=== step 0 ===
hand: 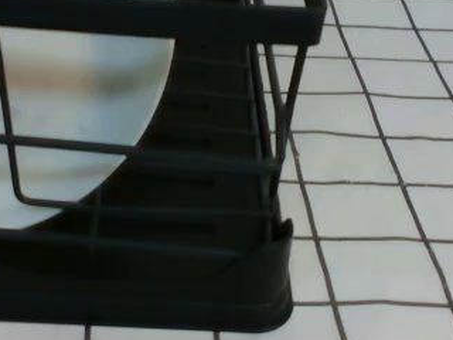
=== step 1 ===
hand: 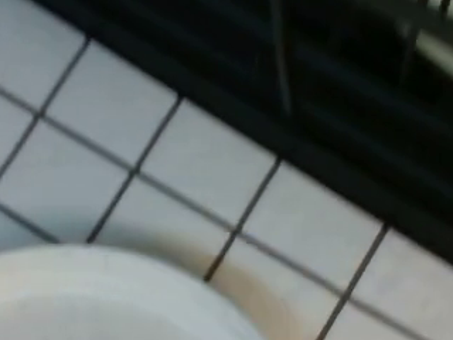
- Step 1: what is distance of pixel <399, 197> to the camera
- Maybe 34.1 centimeters.
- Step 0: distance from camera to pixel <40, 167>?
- It's roughly 32.0 centimeters from the lens.
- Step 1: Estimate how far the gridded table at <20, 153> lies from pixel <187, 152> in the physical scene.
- Around 7.5 centimeters.
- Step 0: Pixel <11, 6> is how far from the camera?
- Approximately 23.5 centimeters.
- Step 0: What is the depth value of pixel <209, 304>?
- The depth is 33.8 centimeters.
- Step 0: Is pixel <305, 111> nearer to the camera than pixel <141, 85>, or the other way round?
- Pixel <141, 85>, by the look of it.
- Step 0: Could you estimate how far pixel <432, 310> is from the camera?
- The depth is 37.7 centimeters.
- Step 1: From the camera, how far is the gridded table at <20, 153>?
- Close to 37.6 centimeters.
